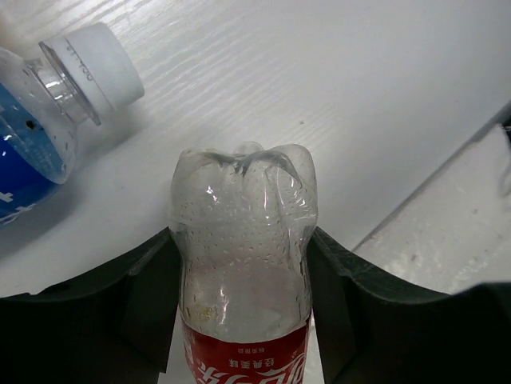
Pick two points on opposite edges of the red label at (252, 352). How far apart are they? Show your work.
Actual size ≈ 4.8 cm
Edge pixels: (186, 353), (306, 352)
Size in pixels = sqrt((306 - 186)^2 + (353 - 352)^2) = 120 px
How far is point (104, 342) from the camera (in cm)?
7.0
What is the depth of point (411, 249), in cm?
23.6
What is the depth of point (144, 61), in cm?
15.0
